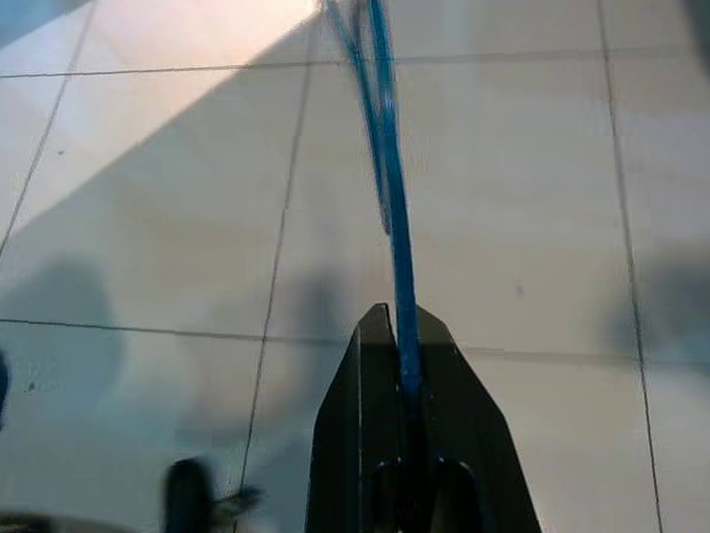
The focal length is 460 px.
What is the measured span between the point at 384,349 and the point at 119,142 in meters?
0.986

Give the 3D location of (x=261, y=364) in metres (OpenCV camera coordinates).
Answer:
(-0.149, 0.155, 0.742)

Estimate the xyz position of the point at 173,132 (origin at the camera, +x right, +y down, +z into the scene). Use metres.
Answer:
(-0.356, -0.263, 0.904)

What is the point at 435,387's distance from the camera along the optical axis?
0.076 meters

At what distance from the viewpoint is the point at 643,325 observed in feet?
2.242

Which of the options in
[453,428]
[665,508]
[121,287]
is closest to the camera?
[453,428]

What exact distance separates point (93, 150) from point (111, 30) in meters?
0.305

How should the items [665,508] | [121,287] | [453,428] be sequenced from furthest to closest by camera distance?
[121,287] > [665,508] > [453,428]

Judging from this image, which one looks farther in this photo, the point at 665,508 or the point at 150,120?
the point at 150,120

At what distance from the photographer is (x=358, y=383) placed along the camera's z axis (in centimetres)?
7.7

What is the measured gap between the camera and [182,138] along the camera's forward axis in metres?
0.897

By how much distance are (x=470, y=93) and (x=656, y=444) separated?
24.44 inches

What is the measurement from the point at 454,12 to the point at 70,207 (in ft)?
2.720

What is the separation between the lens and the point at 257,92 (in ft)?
2.978

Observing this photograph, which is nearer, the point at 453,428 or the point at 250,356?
the point at 453,428

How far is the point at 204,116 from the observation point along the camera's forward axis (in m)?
0.909

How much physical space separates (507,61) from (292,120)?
0.415m

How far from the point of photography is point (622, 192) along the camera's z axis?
0.768 m

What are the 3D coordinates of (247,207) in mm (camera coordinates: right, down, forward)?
(-194, -106, 834)

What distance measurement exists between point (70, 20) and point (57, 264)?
57.8 cm

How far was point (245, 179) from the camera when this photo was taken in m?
0.852

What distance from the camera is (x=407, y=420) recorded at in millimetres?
74

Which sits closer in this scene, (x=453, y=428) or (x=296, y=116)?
(x=453, y=428)
